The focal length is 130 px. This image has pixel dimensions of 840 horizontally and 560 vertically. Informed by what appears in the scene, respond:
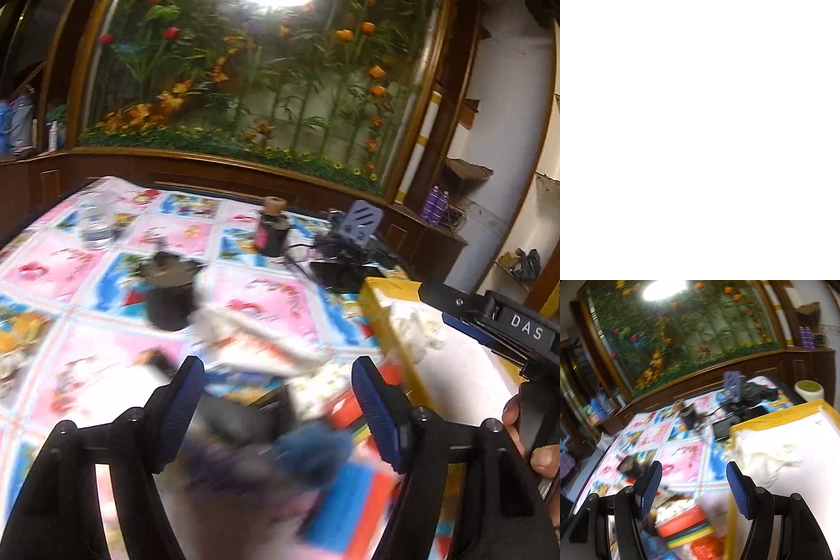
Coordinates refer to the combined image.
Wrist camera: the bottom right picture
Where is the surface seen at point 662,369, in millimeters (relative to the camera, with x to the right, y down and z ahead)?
(-385, -539, 1292)

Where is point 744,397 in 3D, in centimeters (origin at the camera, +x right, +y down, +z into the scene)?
(13.1, -6.8, 37.9)

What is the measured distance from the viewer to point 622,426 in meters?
1.496

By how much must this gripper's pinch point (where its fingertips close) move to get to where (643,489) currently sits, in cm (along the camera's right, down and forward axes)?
(-3.1, 0.0, -5.4)

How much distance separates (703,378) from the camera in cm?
121.7

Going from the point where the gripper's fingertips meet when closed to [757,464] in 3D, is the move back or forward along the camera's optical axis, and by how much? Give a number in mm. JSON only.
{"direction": "forward", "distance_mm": 57}

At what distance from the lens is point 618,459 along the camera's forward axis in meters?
0.434

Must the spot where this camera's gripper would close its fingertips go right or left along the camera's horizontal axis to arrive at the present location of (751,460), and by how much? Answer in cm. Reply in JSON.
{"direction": "right", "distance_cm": 9.0}

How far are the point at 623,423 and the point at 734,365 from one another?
1454 millimetres

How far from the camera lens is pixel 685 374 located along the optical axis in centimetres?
127.9

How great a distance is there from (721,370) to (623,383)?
45.55 inches

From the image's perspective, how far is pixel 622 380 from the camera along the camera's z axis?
1366 millimetres

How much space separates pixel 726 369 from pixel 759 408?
910 mm

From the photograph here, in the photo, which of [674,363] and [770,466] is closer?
[770,466]

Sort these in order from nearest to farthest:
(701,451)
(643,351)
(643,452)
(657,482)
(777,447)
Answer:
1. (657,482)
2. (777,447)
3. (701,451)
4. (643,452)
5. (643,351)

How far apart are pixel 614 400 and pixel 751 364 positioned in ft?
5.507

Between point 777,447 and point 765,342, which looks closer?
point 777,447

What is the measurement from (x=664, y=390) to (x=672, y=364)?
297 millimetres

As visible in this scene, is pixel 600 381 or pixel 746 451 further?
pixel 600 381

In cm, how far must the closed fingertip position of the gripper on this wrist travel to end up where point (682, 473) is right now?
16.8

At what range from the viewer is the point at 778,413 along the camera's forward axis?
0.796ft

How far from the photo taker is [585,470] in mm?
2085

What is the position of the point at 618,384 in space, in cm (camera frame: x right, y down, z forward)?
(-97.6, -44.8, 135.9)

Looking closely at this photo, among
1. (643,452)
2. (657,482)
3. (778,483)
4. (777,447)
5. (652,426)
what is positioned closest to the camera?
(657,482)

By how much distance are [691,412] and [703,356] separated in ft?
3.302

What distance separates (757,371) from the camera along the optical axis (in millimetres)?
1107

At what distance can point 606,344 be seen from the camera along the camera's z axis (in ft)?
3.693
